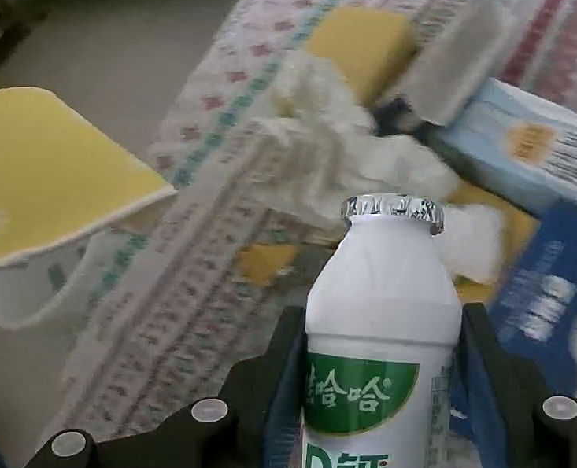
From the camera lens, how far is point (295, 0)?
1.208ft

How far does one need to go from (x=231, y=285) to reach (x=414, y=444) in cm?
18.5

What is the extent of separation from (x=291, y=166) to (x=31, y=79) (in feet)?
4.41

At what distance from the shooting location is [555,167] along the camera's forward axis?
186 millimetres

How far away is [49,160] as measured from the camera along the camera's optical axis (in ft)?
0.65

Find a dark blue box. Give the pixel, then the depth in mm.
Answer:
[571, 296], 164 mm

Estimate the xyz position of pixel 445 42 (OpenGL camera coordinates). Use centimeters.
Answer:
(7.5, 9.4, -21.6)

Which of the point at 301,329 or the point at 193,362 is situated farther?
the point at 193,362

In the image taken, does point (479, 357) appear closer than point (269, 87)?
Yes

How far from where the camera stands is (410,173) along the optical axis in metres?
0.20

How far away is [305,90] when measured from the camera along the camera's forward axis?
0.21 meters

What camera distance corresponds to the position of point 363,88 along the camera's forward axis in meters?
0.26

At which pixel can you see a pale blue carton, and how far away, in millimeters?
(548, 150), 193 millimeters

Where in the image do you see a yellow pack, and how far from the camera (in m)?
(363, 44), 0.271 m

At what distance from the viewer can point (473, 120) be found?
8.42 inches

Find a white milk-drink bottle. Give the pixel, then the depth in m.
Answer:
(375, 414), 0.094 m

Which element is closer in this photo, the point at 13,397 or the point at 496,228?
the point at 496,228

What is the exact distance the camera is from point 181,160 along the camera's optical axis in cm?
32.9

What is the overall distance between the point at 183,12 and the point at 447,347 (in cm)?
112.2

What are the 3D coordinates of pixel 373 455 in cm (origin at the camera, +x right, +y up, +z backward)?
(1.6, -4.6, -9.3)

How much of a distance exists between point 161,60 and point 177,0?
0.766 feet
